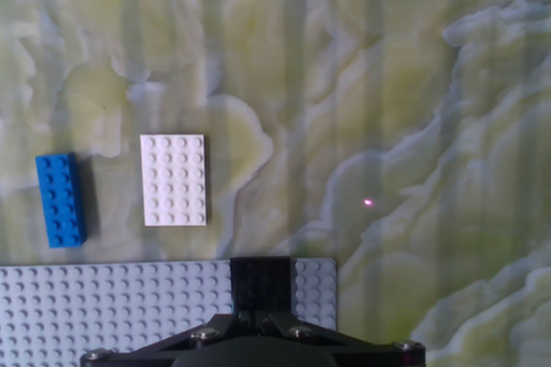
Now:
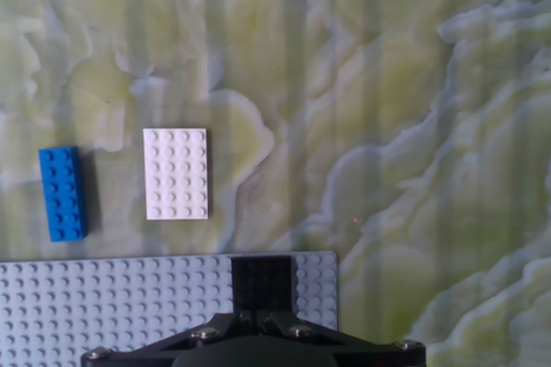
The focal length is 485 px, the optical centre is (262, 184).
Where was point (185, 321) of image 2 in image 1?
[184, 325]
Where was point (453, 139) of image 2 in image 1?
[457, 145]
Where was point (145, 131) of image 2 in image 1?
[142, 138]
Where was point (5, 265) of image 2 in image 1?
[6, 269]
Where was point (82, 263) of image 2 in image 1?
[81, 267]
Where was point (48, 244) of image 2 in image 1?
[48, 249]
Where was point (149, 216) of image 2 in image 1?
[147, 223]
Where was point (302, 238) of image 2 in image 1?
[302, 244]
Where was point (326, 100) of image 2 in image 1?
[326, 106]
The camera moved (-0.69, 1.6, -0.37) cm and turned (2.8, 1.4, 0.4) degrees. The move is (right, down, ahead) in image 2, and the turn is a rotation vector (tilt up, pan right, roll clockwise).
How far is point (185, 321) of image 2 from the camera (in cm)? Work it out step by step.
In image 1: (184, 325)
Lens distortion: small
Corrected for the turn = (184, 325) rotated by (-2.8, -1.4, -0.4) degrees = (172, 352)
Shift in y = 352 - 321 = 31 px
Pixels from centre = 352 - 184 = 168 px
Depth = (focal length · move down - pixels from centre · move ahead) / shift = (485 · 1.6 - 168 · (-0.37)) / 31 = (776 - (-62.16)) / 31 = 838.16 / 31 = 27.0 cm
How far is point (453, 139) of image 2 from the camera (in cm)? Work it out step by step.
In image 1: (457, 145)
Lens distortion: small
Corrected for the turn = (457, 145) rotated by (-2.8, -1.4, -0.4) degrees = (443, 168)
Shift in y = 168 - 139 = 29 px
Pixels from centre = 168 - 184 = -16 px
Depth = (focal length · move down - pixels from centre · move ahead) / shift = (485 · 1.6 - (-16) · (-0.37)) / 29 = (776 - 5.92) / 29 = 770.08 / 29 = 26.6 cm
